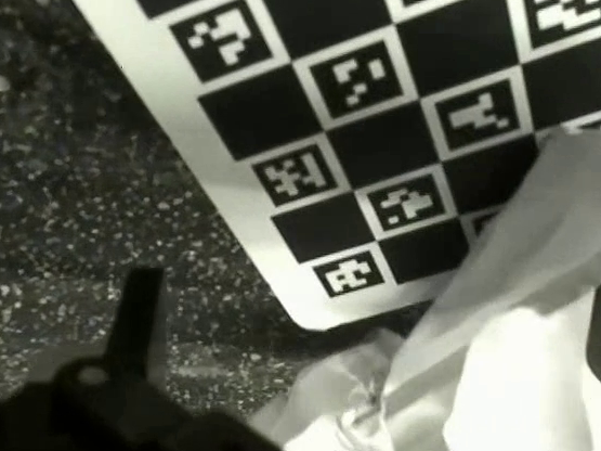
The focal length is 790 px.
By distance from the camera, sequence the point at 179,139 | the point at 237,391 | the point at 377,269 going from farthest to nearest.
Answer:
the point at 237,391, the point at 377,269, the point at 179,139

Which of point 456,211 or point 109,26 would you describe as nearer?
point 109,26

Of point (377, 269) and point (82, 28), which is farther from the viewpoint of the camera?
point (377, 269)

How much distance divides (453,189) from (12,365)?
0.503 ft

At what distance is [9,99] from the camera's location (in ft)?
0.535

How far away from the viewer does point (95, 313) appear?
0.757 ft

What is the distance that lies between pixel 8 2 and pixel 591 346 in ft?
0.437

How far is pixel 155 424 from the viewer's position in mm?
100

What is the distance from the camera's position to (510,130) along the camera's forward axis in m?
0.168

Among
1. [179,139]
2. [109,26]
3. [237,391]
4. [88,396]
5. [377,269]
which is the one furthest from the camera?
[237,391]

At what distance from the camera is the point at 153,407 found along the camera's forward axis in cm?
10.6

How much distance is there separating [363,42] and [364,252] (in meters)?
0.065

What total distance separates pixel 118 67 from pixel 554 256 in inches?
3.79

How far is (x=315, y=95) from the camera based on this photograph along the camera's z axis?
15.6 centimetres

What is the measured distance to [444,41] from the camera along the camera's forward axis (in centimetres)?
14.8

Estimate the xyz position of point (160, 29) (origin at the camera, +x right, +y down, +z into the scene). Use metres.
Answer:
(-0.025, -0.035, 0.141)

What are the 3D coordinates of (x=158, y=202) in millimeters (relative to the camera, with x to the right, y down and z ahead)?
(-35, -6, 194)

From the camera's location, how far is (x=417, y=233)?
19.4 cm

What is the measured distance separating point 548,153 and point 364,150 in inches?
1.48

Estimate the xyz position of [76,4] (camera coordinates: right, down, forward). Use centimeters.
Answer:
(-4.3, -4.2, 14.7)

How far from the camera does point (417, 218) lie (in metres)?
0.189

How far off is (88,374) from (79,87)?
0.073m

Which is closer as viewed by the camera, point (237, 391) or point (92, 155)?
point (92, 155)
